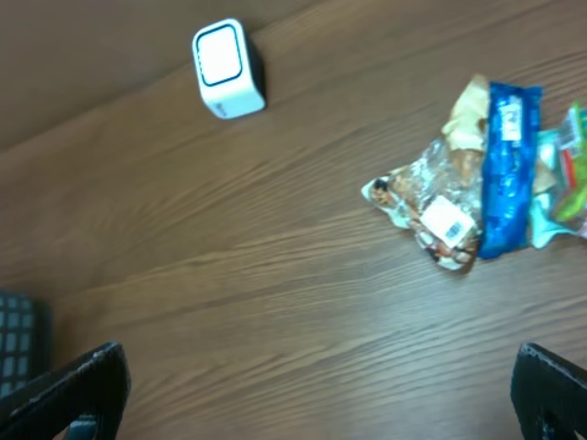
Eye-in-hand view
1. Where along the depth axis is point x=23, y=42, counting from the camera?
689 mm
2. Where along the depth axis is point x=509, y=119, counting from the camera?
400 mm
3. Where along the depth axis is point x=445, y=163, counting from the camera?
456 mm
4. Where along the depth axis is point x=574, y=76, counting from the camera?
461 mm
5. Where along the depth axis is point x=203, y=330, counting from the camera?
591 mm
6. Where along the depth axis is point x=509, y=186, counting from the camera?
406 mm
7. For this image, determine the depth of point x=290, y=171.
598 mm
